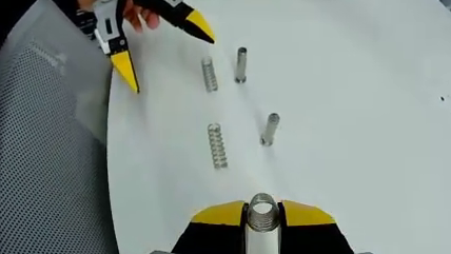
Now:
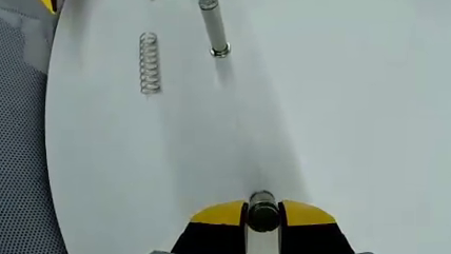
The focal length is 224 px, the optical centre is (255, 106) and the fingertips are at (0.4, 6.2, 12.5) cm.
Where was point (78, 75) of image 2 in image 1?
[148, 144]
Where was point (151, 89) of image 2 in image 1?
[220, 164]
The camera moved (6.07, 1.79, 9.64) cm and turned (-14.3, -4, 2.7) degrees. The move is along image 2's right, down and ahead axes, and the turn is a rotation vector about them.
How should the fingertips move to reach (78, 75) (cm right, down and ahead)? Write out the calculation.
Match in image 1: (148, 144)
Lens distortion: too large to triangulate
Estimated depth ≈ 17.0 cm
Right of the camera ≈ -17.6 cm
Down from the camera ≈ -3.1 cm
Offset = (right, down, depth) - fingertips = (-17.6, -3.1, 17.0) - (0.4, 6.2, 12.5) = (-18.0, -9.3, 4.5) cm
Is that point where the fingertips would close? no
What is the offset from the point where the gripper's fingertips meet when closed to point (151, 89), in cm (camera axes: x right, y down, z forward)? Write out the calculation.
Match in image 1: (220, 164)
Lens distortion: too large to triangulate
Estimated depth ≈ 16.4 cm
Right of the camera ≈ -8.2 cm
Down from the camera ≈ -1.4 cm
Offset = (right, down, depth) - fingertips = (-8.2, -1.4, 16.4) - (0.4, 6.2, 12.5) = (-8.6, -7.6, 3.9) cm
Is that point where the fingertips would close? no
